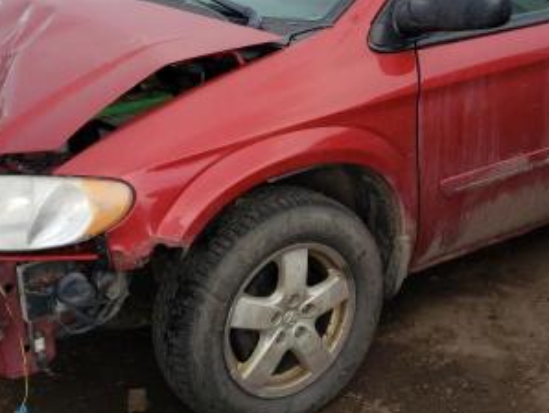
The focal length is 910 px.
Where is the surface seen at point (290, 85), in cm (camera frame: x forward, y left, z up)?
(254, -4, 34)

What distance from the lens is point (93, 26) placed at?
263 centimetres

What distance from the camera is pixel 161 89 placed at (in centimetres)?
272

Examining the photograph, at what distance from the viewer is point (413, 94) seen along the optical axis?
2.73 metres

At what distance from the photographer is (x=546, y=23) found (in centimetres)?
302

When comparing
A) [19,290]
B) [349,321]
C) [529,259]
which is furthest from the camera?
[529,259]

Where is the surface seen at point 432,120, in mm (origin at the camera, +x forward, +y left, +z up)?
(2797, -491, 266)

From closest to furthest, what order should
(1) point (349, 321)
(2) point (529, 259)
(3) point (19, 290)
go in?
(3) point (19, 290)
(1) point (349, 321)
(2) point (529, 259)

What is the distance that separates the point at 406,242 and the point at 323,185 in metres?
0.34

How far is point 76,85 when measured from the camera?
2.43 metres

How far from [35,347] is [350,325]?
0.93 metres

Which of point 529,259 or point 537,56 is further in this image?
point 529,259

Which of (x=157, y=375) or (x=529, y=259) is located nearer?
(x=157, y=375)

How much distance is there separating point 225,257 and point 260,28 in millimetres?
697

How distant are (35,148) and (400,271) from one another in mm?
1240

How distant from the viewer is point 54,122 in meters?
2.38

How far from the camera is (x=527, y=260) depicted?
12.4ft

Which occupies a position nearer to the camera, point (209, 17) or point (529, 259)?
point (209, 17)

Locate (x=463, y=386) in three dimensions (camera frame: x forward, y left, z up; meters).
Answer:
(2.96, -0.61, -0.58)

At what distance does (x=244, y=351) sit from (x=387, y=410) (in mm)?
516

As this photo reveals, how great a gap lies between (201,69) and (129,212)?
1.72 feet

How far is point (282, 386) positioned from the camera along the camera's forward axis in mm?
2755

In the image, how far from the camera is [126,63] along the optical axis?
243cm
